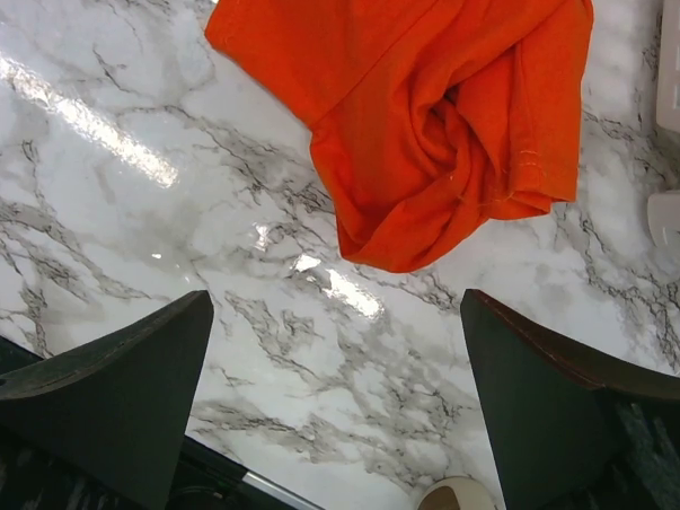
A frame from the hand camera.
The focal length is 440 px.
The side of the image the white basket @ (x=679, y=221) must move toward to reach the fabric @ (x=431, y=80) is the left.
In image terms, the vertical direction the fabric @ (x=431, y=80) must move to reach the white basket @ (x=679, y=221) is down.
